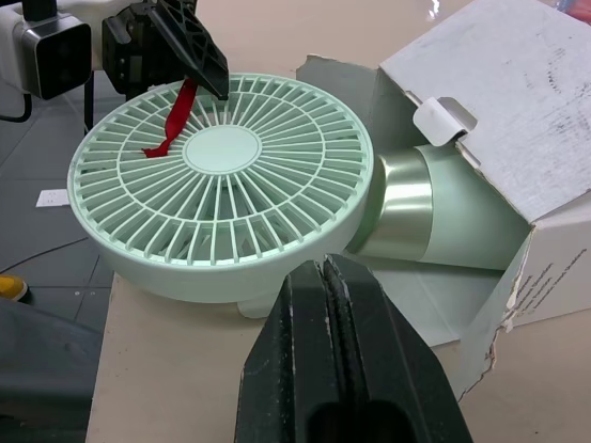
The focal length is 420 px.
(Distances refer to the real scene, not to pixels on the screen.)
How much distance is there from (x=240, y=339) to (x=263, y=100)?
0.422 feet

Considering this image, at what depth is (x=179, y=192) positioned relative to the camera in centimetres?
18.0

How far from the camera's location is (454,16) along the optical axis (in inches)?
9.92

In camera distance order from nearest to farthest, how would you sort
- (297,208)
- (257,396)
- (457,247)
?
(257,396) → (297,208) → (457,247)

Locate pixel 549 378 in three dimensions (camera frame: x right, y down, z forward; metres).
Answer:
(0.124, 0.077, 0.203)

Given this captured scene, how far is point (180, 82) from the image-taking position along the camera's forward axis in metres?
0.241

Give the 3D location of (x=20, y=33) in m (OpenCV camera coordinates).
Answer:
(-0.145, -0.099, 0.220)

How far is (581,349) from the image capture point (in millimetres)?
216

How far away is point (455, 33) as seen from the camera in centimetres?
24.3

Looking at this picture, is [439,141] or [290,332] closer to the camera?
[290,332]

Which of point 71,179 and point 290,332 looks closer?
point 290,332

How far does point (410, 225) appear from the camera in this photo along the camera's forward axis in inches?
8.35

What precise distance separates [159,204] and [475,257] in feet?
0.535

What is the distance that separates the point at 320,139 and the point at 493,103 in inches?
3.30

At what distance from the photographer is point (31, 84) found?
233 millimetres

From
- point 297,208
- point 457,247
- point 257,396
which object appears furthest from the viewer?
point 457,247

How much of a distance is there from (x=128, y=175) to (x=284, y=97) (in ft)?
0.302

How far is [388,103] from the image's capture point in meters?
0.277

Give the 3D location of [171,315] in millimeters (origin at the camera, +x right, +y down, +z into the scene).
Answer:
(-66, 50, 222)

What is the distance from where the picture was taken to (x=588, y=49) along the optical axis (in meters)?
0.191

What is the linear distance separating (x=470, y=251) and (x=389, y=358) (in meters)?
0.178

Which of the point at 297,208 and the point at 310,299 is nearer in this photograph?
the point at 310,299

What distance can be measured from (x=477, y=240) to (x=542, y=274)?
35 mm
